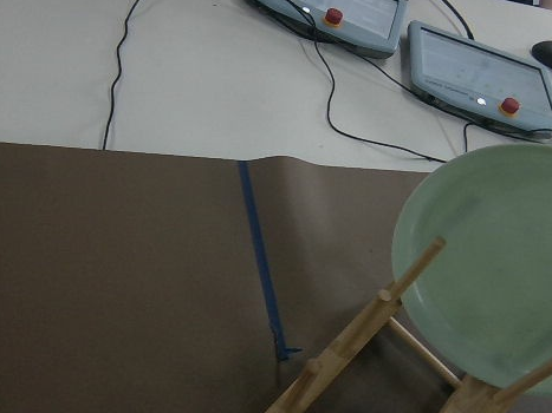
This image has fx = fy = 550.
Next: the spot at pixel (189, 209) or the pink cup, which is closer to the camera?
Not visible
